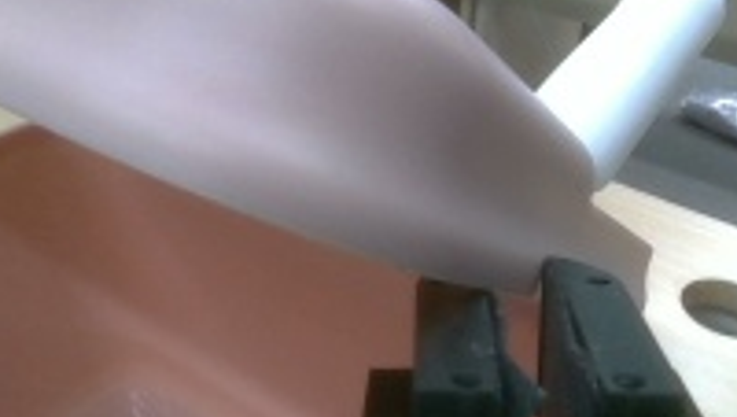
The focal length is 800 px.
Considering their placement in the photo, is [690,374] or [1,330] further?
[690,374]

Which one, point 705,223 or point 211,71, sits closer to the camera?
point 211,71

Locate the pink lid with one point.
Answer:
(211, 31)

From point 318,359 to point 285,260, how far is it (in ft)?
0.140

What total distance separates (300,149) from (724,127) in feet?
6.735

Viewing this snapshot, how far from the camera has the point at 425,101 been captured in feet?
0.293

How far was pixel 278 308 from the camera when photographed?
302mm

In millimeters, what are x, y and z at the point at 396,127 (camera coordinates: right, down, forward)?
(3, -9, 89)

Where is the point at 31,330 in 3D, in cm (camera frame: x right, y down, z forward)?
(-12.6, 4.6, 31.0)

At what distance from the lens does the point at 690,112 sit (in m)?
1.998

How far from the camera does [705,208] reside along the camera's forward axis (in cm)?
164.3

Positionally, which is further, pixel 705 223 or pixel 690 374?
pixel 705 223

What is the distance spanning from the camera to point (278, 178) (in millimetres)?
86

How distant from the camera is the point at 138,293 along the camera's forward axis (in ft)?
1.094

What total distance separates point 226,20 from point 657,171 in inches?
71.20

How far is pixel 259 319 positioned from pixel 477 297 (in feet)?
0.734

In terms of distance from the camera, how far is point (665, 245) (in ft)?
1.494

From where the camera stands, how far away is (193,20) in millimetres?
87
